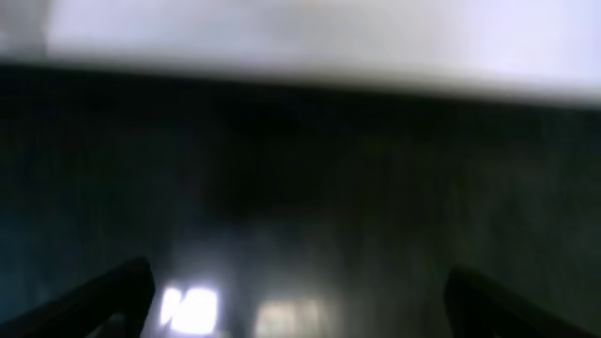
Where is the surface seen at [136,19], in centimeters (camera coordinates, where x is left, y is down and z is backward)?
(8.0, -7.6, -15.1)

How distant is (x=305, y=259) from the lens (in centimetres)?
19.7

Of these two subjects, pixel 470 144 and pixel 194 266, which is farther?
pixel 470 144

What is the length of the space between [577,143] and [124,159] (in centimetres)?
32.1

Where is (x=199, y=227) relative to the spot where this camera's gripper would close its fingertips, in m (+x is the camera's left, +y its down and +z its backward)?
(0.062, 0.004, -0.091)

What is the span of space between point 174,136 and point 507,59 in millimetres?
212

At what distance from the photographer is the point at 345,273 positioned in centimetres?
19.8

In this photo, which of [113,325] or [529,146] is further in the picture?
[529,146]

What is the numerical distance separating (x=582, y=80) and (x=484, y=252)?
127 millimetres

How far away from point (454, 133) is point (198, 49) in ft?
0.583

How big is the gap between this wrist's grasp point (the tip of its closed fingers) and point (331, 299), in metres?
0.111

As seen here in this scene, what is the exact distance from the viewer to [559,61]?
193 millimetres

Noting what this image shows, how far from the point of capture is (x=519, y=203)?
0.718ft

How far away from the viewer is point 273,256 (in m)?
0.194

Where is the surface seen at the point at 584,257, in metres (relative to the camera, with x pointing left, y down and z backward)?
(-0.206, 0.062, -0.220)

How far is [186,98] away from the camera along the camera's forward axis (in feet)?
0.647

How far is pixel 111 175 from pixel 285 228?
0.113 m

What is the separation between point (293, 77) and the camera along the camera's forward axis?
0.208 meters

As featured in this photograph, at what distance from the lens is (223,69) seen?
0.664ft

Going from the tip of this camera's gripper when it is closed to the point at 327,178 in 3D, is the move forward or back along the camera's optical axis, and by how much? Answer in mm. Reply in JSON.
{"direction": "forward", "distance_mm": 105}

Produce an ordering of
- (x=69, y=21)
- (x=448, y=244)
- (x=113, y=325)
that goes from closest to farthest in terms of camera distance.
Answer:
(x=113, y=325), (x=69, y=21), (x=448, y=244)

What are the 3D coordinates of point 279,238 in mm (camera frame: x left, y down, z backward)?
(12, 43, -196)

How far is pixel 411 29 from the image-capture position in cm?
17.8

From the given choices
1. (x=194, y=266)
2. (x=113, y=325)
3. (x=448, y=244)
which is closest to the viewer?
(x=113, y=325)

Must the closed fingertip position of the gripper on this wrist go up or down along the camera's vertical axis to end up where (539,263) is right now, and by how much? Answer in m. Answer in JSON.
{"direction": "down", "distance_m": 0.034}

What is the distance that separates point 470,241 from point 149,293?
20.2 centimetres

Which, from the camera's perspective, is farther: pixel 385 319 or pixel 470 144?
pixel 470 144
